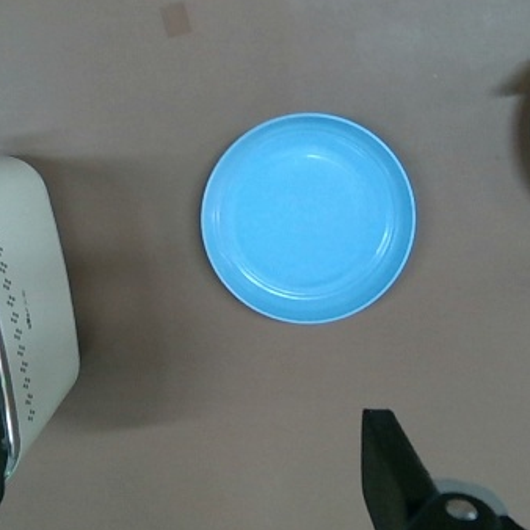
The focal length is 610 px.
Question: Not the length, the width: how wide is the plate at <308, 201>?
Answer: Approx. 20.0 cm

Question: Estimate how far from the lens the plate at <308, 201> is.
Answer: Approx. 58.2 cm

